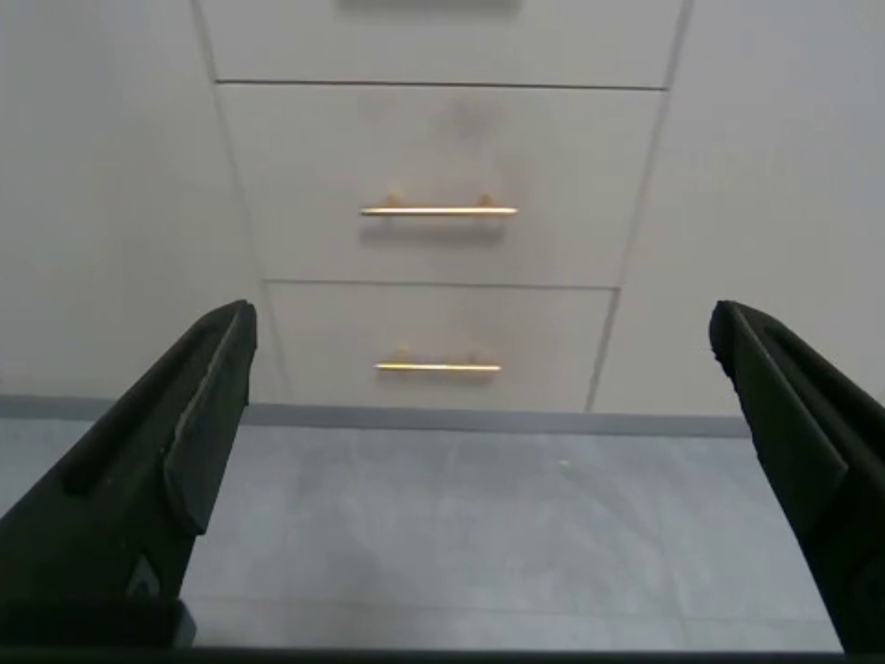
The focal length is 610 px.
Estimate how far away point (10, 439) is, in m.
0.85
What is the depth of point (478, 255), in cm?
68.1
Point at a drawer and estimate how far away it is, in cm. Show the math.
Position in the image: (526, 331)
Opposite edges: (283, 343), (596, 351)
Apparent size = √((596 − 283)² + (351 − 343)²) = 313 px
Actual size ≈ 40.5 cm
Depth = focal length × actual size / apparent size = 610 × 40.5 / 313 = 78.9 cm
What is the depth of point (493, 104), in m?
0.56
